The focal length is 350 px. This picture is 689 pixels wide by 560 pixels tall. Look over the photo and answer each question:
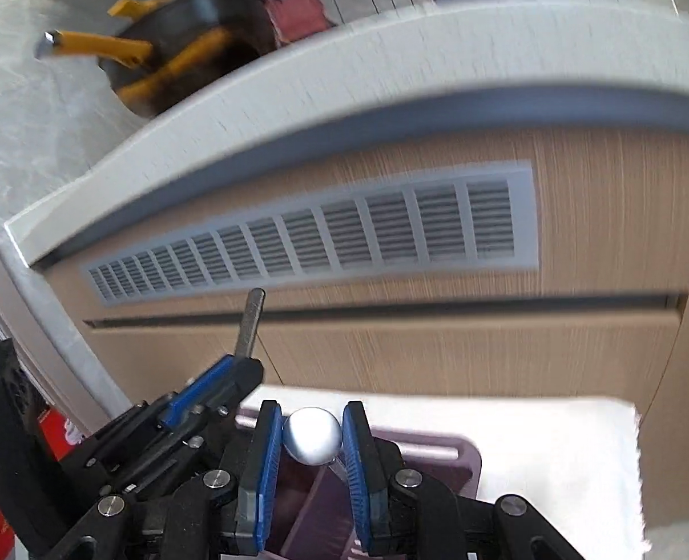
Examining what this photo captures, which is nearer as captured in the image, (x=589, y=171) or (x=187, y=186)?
(x=589, y=171)

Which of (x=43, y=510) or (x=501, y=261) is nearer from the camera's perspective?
(x=43, y=510)

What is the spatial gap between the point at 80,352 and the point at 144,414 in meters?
0.61

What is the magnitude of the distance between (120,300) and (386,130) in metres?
0.45

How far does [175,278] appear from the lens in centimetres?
37.8

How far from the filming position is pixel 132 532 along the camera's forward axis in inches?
1.99

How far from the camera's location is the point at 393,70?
0.595 feet

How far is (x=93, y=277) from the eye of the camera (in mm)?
447

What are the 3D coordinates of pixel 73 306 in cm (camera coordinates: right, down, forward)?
(-52.2, 3.6, 53.2)

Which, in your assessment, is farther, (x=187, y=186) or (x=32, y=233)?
(x=32, y=233)

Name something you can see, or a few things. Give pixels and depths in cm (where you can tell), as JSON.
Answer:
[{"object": "white-covered worktop", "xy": [571, 475], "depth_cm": 20.9}, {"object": "purple organizer bin", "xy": [452, 477]}, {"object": "thin utensil", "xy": [312, 435], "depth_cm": 10.6}]

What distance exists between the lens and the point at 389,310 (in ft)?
1.03

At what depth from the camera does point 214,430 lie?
141mm

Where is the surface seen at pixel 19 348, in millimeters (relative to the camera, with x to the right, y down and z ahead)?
(-645, 115, 465)

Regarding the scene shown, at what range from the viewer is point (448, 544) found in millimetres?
50

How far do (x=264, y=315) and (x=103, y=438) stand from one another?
240 millimetres

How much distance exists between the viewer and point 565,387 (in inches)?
10.92

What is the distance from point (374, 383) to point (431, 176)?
8.80 inches
